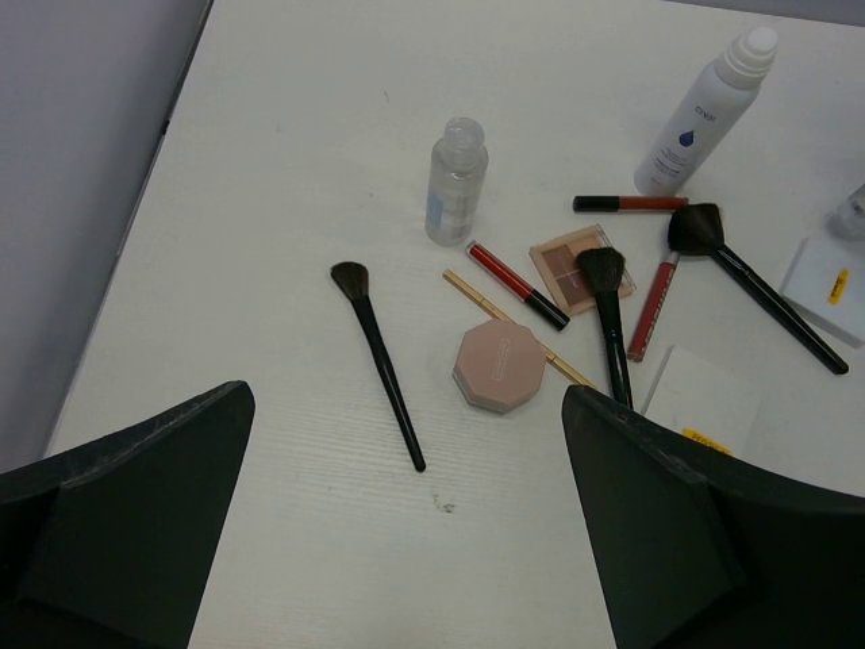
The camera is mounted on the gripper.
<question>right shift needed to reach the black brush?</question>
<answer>no</answer>
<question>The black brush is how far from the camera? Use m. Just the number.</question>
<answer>0.398</answer>
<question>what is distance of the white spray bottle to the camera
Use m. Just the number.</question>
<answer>0.383</answer>
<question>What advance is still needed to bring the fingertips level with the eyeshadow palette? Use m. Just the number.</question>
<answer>0.236</answer>
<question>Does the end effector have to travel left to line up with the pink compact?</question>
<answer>no</answer>
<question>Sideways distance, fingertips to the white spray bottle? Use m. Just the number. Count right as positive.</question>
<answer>0.207</answer>
